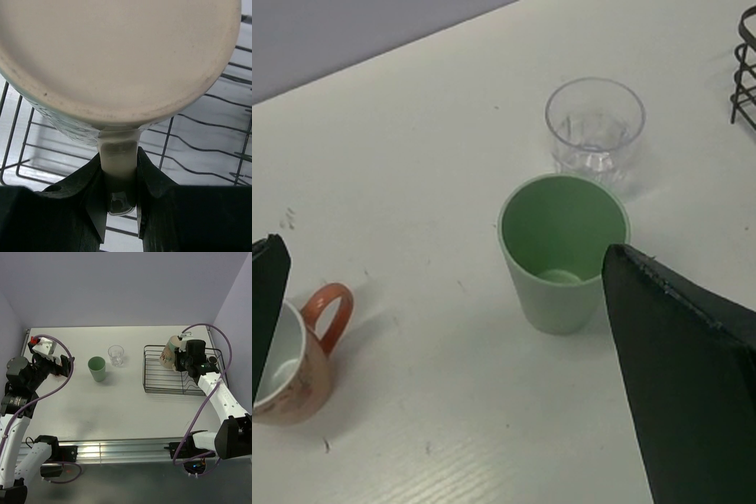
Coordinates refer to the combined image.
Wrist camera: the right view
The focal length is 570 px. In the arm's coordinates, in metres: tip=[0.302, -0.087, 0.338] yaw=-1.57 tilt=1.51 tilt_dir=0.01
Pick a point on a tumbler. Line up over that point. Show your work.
Tumbler: at (561, 247)
Going straight down, the gripper lands at: (501, 470)
Offset right in the image: about 0.055 m
Offset up in the image: about 0.158 m
Image right, in the arm's axes = (cos(yaw), sin(yaw)) = (cos(-1.57), sin(-1.57)) = (0.001, -1.000)
Image up, in the arm's axes = (-sin(yaw), cos(yaw)) = (1.000, 0.001)
Move = offset right * image right + offset up * image up = 0.055 * (0.001, -1.000) + 0.158 * (1.000, 0.001) = (0.158, -0.055) m
Target = tip + move = (0.302, -0.087) + (0.158, -0.055) = (0.460, -0.142) m
Length of the move = sqrt(0.158^2 + (-0.055)^2) = 0.167 m
Lined up to begin with (within 0.02 m)? 0.167 >= 0.02, so no
